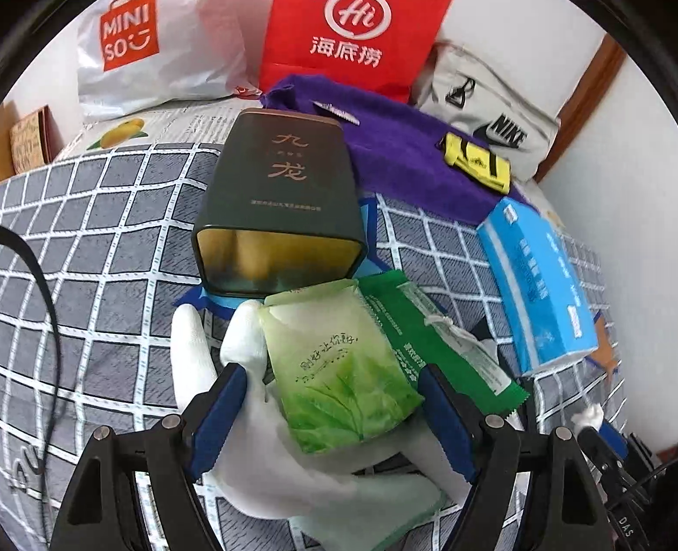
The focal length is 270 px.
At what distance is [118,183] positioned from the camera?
0.503 ft

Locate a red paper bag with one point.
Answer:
(354,34)

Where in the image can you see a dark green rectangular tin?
(280, 203)

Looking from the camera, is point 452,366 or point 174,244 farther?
point 174,244

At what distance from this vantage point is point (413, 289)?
0.173 metres

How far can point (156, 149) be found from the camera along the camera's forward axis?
173 mm

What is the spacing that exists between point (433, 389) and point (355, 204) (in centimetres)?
9.1

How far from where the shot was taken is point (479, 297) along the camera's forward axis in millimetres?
208

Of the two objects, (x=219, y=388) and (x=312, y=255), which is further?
(x=312, y=255)

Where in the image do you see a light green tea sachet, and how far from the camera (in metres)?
[341, 368], 0.103 metres

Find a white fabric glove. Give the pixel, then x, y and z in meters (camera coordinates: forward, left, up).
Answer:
[249,407], at (0.092, 0.035, -0.052)

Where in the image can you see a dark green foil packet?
(441,342)

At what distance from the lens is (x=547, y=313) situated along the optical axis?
16.2 cm

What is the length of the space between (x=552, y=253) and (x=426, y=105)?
31.3 cm

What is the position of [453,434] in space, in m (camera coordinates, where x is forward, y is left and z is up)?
(0.071, -0.039, -0.052)

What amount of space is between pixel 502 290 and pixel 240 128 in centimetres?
25.0

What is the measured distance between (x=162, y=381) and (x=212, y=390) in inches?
2.12

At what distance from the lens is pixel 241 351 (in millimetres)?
111

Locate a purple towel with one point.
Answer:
[402, 155]

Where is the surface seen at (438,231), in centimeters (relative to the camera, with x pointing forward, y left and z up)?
(23.5, -9.3, 4.2)

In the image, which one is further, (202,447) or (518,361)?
(518,361)

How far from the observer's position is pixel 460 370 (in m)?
0.118

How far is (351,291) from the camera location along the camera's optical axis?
130 millimetres
